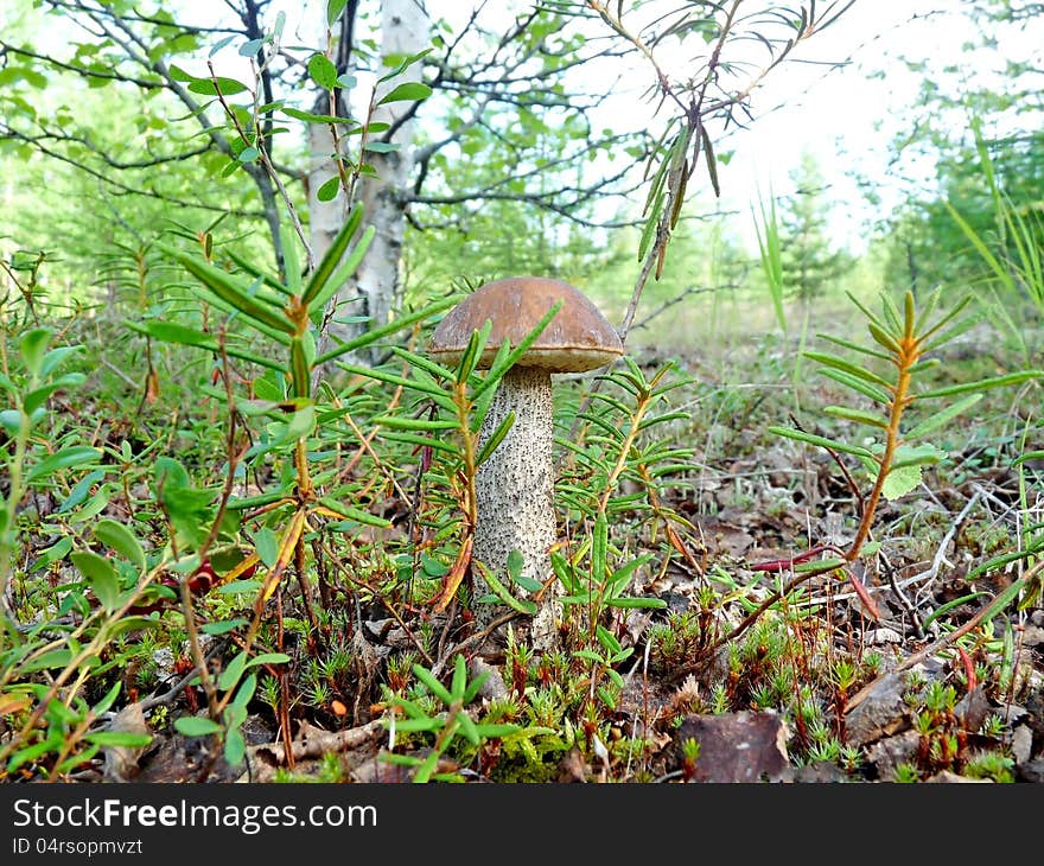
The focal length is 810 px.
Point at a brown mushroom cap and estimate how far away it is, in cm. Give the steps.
Location: (521, 317)
Opposite edges: (443, 319), (618, 336)
Apparent span = √((618 − 443)² + (336 − 319)²) = 176 px
True span ≈ 6.7 cm
Distance from the camera = focal length × true span ÷ apparent span = 810 × 6.7 ÷ 176 = 30.8 cm
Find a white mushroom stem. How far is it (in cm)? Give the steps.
Location: (517, 492)
Opposite edges: (520, 367), (532, 644)
Apparent span = √((532 − 520)² + (644 − 367)²) = 277 px
True span ≈ 11.6 cm
Distance from the camera = focal length × true span ÷ apparent span = 810 × 11.6 ÷ 277 = 33.9 cm
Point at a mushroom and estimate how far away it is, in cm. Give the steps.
Location: (532, 426)
Opposite edges: (528, 277), (532, 643)
Apparent span = √((532 − 528)² + (643 − 277)²) = 366 px
True span ≈ 15.1 cm
Distance from the camera = focal length × true span ÷ apparent span = 810 × 15.1 ÷ 366 = 33.4 cm
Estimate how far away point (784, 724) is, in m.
0.287
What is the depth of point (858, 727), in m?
0.290
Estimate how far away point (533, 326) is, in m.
0.302
